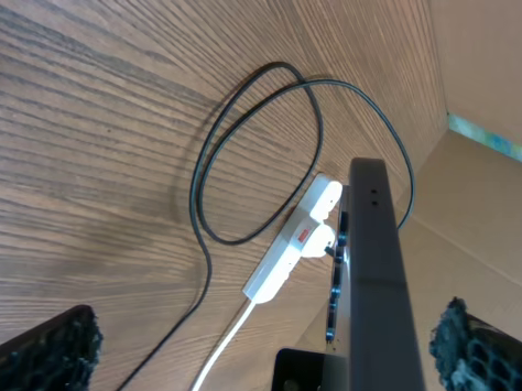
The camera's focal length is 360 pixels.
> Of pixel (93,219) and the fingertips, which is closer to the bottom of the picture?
The fingertips.
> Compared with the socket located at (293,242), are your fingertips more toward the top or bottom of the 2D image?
Bottom.
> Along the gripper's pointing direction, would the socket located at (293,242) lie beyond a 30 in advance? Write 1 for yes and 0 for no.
0
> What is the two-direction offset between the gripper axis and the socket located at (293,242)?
Right 1.0 in, down 7.5 in.
